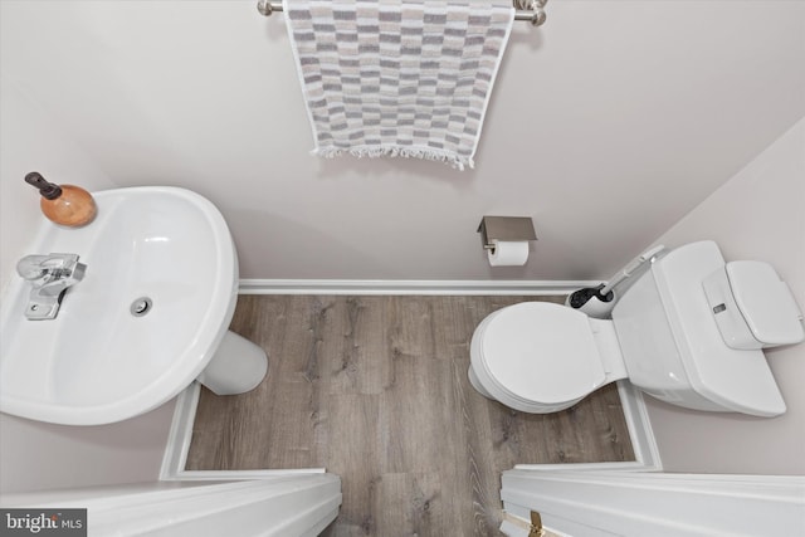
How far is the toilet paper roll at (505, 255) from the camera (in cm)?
129.2
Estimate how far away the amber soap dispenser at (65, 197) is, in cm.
83.9
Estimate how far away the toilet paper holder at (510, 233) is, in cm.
128.6
